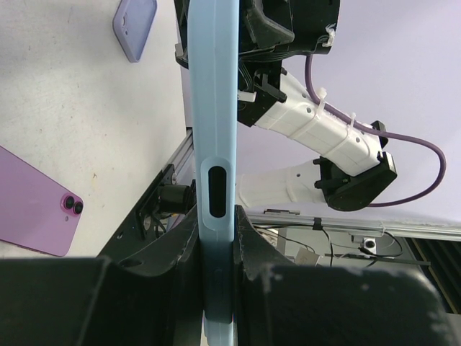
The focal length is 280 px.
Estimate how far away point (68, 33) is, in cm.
31.4
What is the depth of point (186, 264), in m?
0.075
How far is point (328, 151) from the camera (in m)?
0.420
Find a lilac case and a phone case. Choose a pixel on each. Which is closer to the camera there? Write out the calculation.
Lilac case: at (37, 223), depth: about 27.9 cm
Phone case: at (135, 14), depth: about 44.8 cm
Comparison: 27.9 < 44.8
Answer: lilac case
